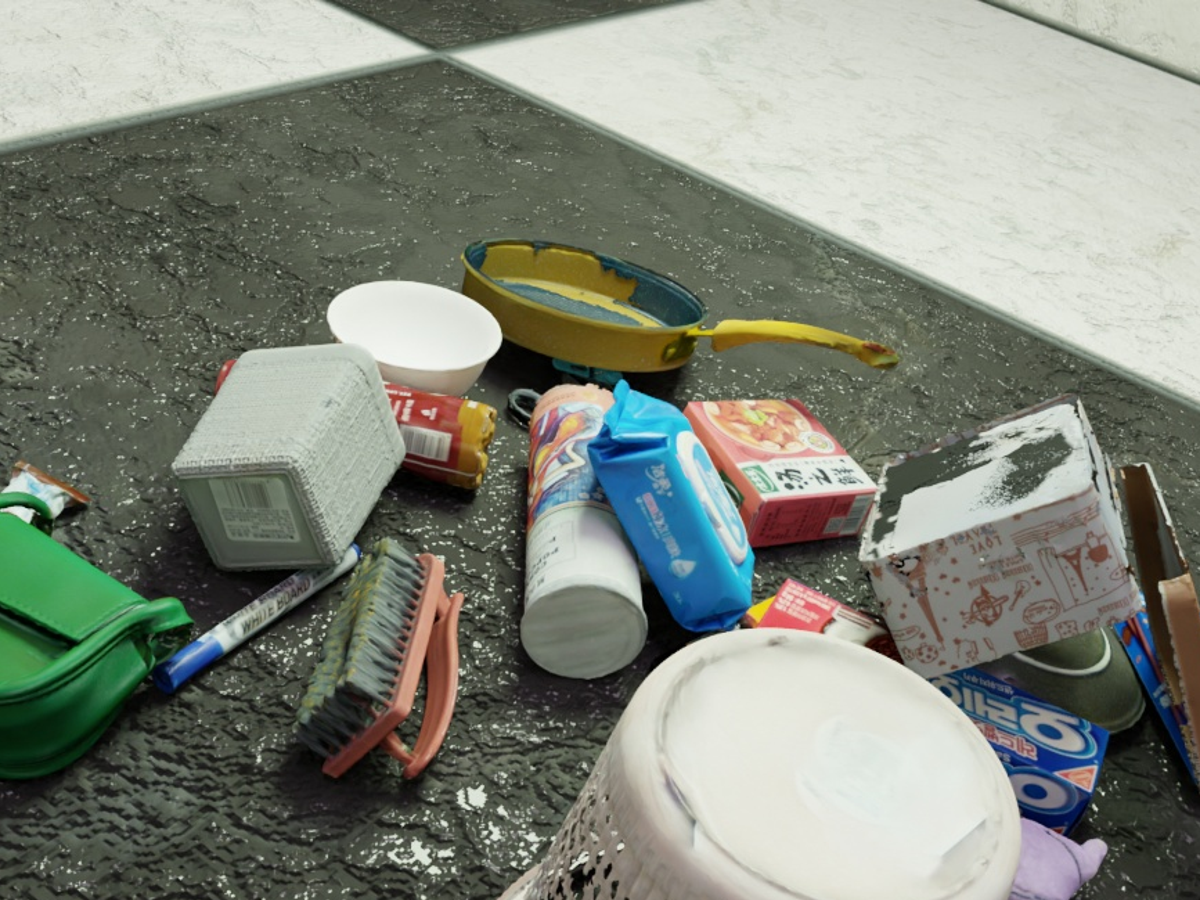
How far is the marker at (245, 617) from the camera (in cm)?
70.0
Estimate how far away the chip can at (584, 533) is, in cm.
79.0
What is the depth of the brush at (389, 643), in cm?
67.5
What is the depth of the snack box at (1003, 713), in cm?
73.1
